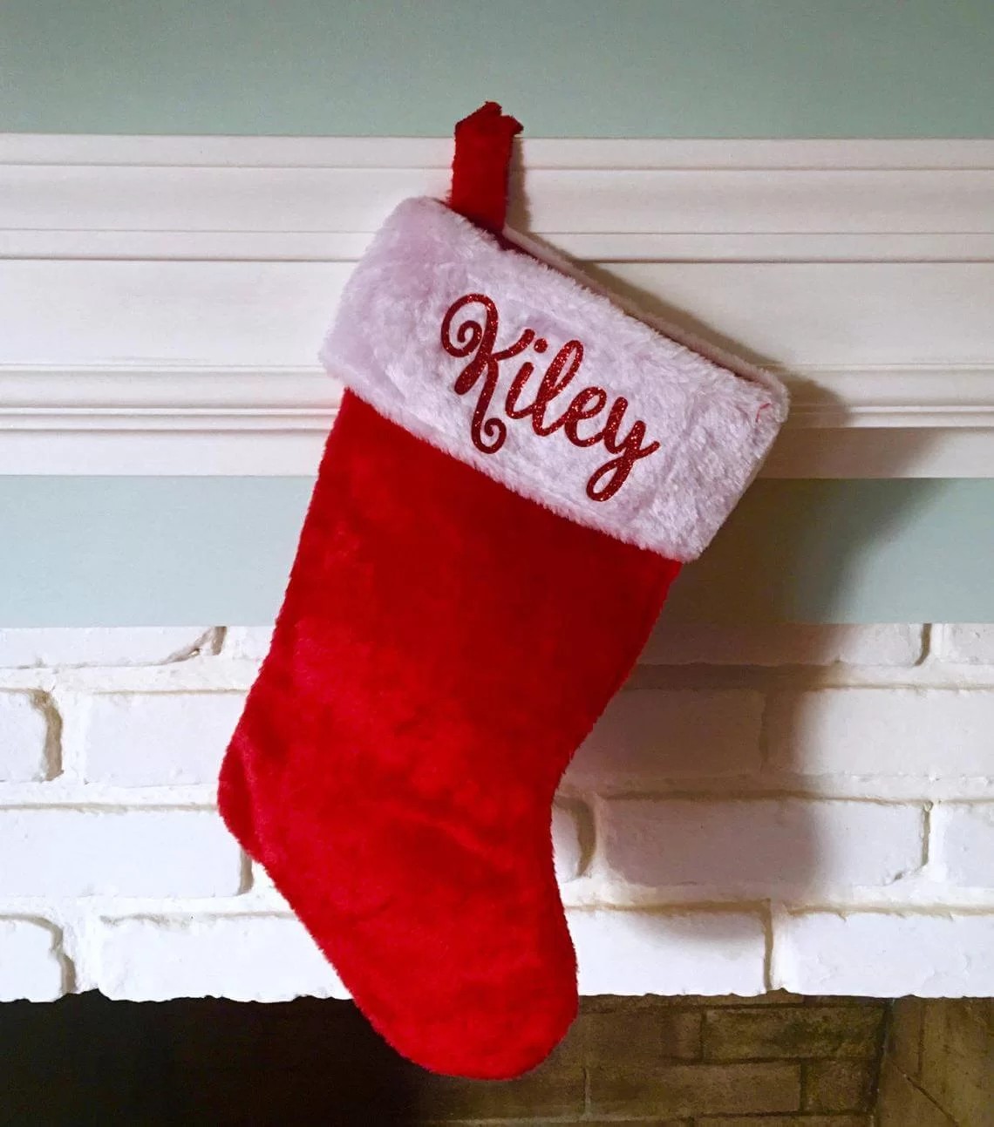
From this vantage point, how far off is the tan brick at (697, 1089) in millimetres? Just the number.
1184
Which one is more in the foreground, the white fur cuff or the white brick at (761, 842)?
white fur cuff
What depth does the camera see the red fabric loop at (482, 166) at in millimetres? Just the number.
768
Of the spot at pixel (935, 485) and the spot at pixel (639, 487), is the latter farther from the camera? (yes/no)
no
